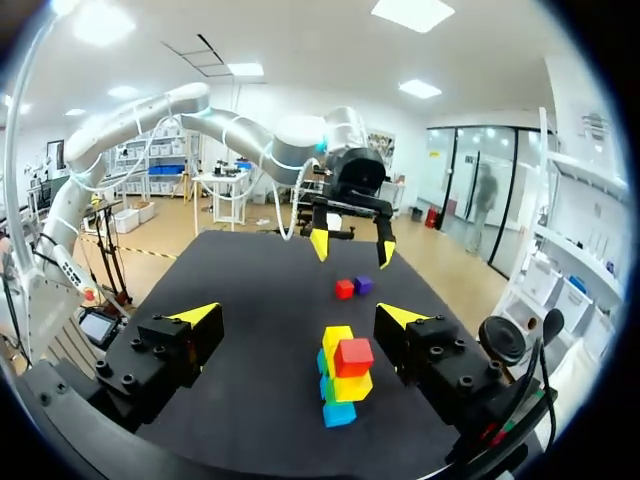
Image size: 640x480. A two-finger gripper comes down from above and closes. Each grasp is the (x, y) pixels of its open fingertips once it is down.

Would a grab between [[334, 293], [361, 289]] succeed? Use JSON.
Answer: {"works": false, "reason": "blocked"}

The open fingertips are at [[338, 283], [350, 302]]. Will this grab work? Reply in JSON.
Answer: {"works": true}

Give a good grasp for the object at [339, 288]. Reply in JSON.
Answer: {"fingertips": [[334, 297], [354, 289]]}

